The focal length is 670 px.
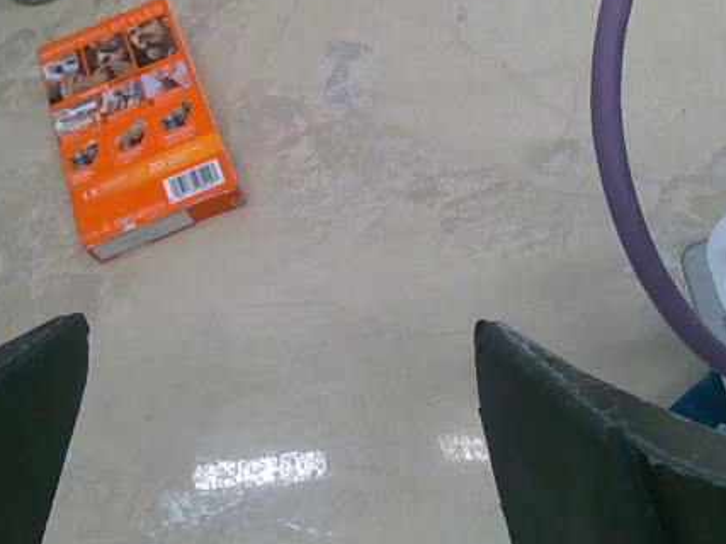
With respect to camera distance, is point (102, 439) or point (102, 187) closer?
point (102, 439)

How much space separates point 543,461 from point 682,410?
0.783ft

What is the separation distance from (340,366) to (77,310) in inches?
6.43

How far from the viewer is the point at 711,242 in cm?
21.9

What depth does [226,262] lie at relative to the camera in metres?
0.390

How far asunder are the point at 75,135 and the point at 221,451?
22.0 centimetres

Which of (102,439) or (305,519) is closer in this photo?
(305,519)

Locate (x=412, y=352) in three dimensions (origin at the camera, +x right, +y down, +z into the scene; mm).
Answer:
(25, 42, 359)

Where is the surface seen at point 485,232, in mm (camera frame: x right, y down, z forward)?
(69, -23, 382)

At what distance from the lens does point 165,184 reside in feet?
1.268

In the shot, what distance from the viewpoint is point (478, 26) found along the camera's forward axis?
441mm

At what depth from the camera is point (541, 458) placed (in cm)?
11.0

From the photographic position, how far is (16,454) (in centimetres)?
11.0

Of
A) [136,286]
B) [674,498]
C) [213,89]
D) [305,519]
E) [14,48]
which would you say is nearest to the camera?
[674,498]

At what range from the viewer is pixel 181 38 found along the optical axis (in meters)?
0.433

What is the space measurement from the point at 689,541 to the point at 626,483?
0.013m

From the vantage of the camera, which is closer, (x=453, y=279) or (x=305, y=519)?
(x=305, y=519)

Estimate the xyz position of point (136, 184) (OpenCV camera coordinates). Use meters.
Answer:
(-0.137, -0.053, 0.389)

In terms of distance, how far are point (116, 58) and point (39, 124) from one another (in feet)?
0.247

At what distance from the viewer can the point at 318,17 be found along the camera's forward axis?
0.458 metres

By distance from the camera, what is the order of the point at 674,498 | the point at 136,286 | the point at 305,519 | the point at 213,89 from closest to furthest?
1. the point at 674,498
2. the point at 305,519
3. the point at 136,286
4. the point at 213,89

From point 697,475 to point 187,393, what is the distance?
0.322 meters

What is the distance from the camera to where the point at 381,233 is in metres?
0.388
